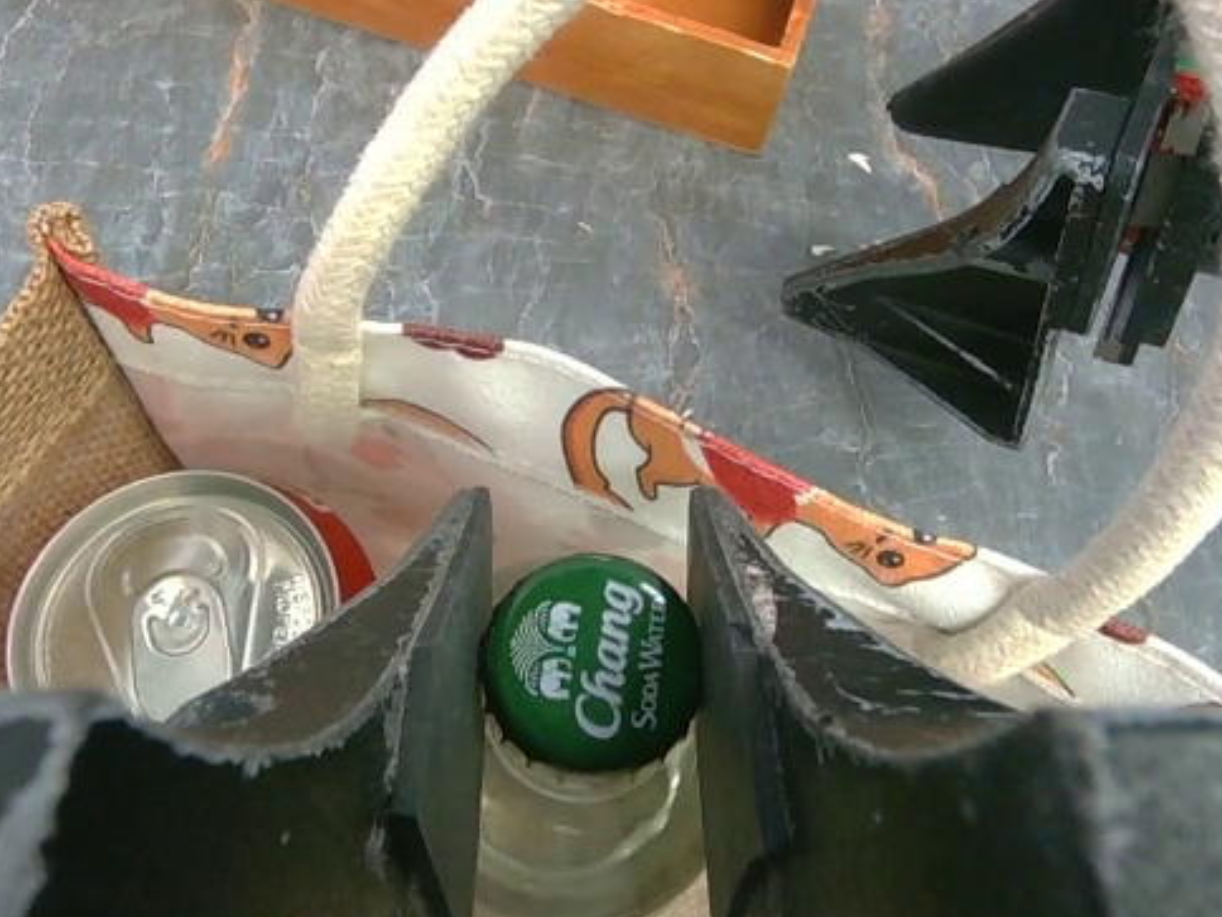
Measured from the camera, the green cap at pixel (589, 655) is 11.4 cm away.
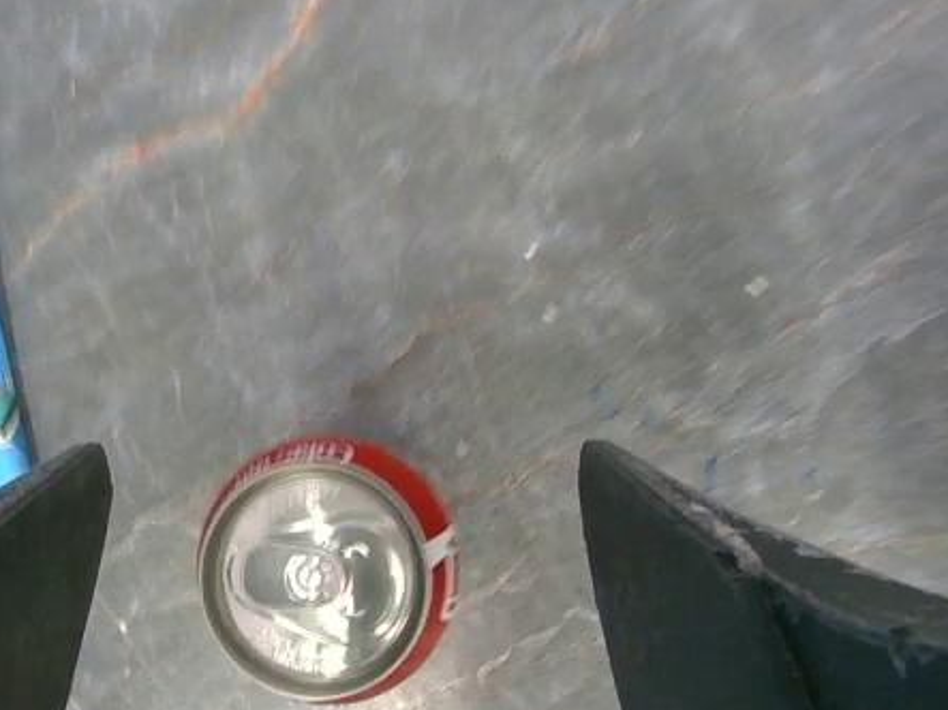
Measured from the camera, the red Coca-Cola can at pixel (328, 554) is 19.1 cm away.
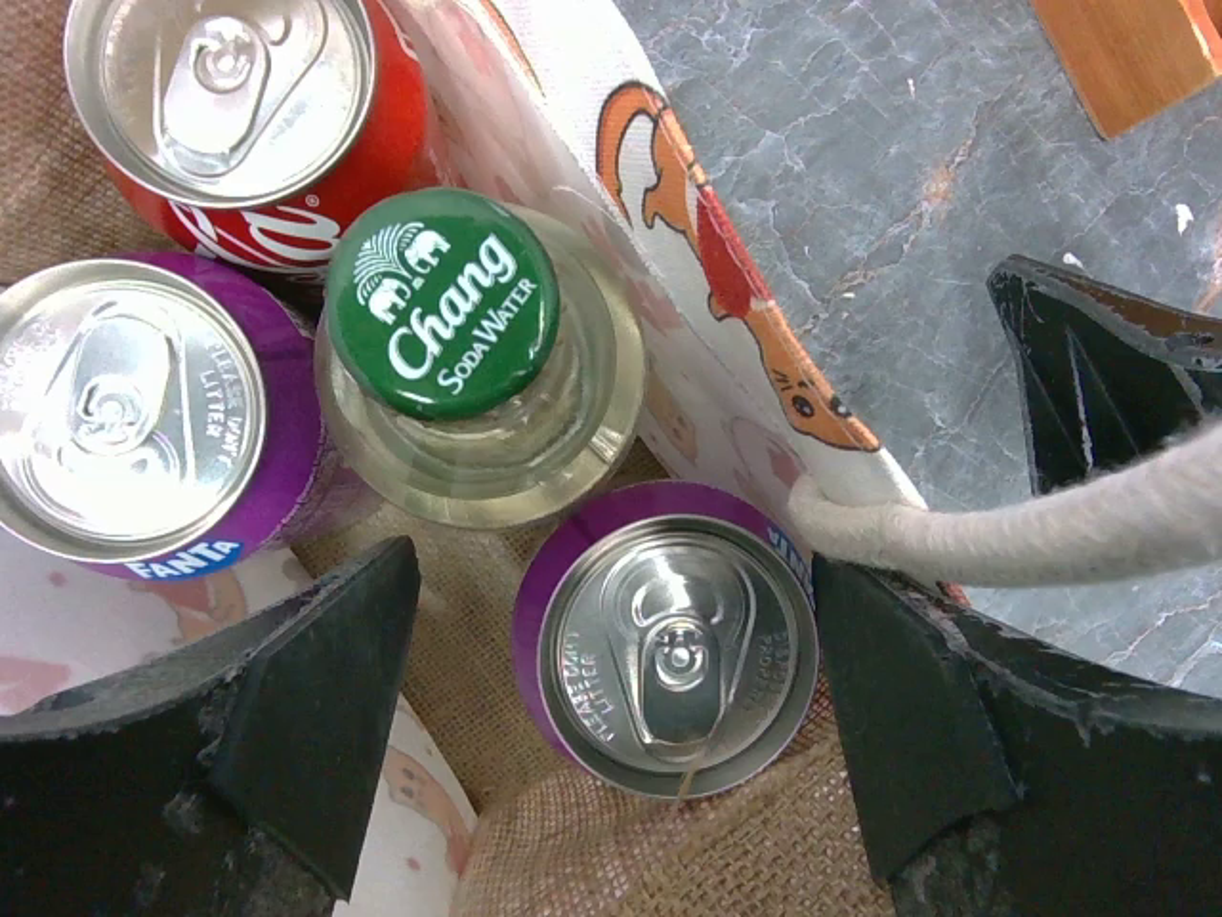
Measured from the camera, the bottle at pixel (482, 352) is 8.4 cm away.
